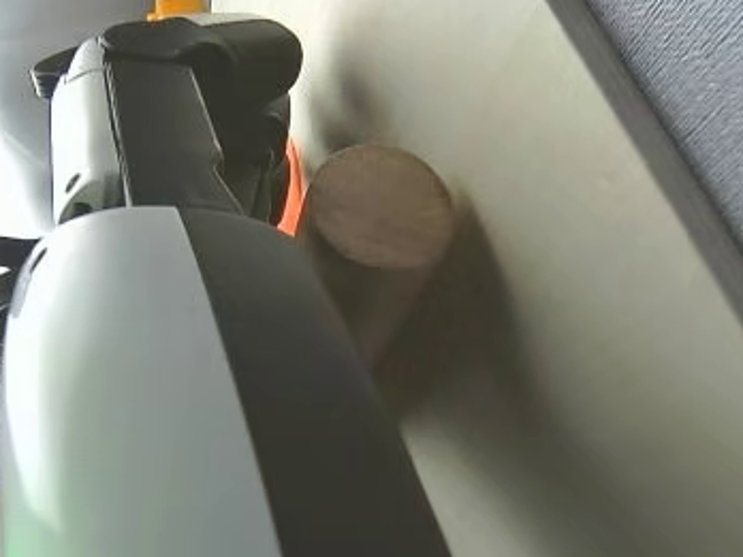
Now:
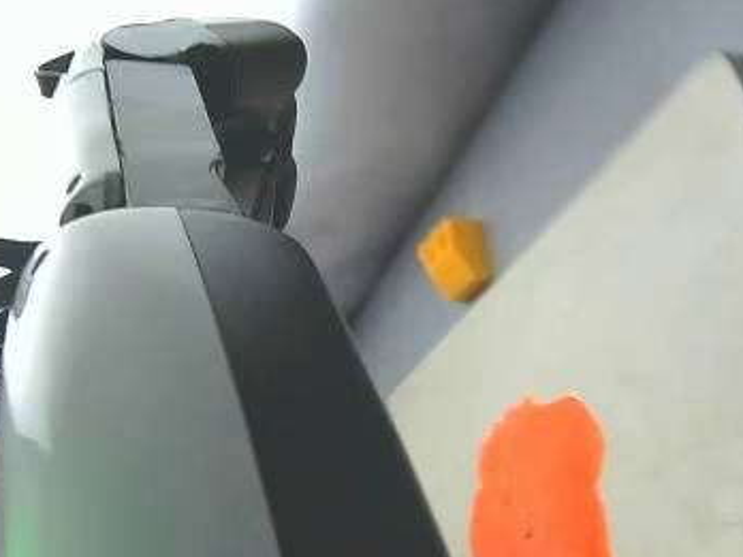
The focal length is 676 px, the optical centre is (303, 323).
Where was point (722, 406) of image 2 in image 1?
[350, 6]
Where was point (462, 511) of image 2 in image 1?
hidden
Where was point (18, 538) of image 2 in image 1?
on the gripper
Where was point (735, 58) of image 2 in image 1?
out of view
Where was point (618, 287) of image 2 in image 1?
out of view
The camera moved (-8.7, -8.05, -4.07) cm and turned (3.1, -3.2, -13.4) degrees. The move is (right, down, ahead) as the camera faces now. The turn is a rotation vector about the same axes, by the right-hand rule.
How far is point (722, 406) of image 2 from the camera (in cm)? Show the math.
In image 1: (350, 6)
Lens distortion: too large to triangulate
Estimated depth: about 19.0 cm
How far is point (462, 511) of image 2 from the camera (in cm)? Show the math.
In image 1: hidden, so can't triangulate
Estimated depth: about 33.4 cm
